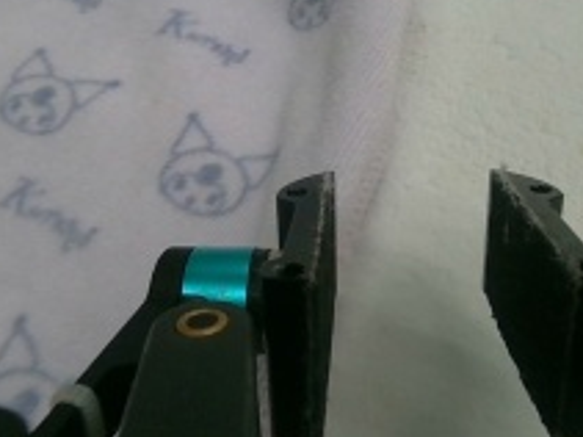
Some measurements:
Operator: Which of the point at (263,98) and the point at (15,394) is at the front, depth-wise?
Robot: the point at (15,394)
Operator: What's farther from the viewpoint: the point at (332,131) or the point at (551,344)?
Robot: the point at (332,131)
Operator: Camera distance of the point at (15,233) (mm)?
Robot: 143 mm
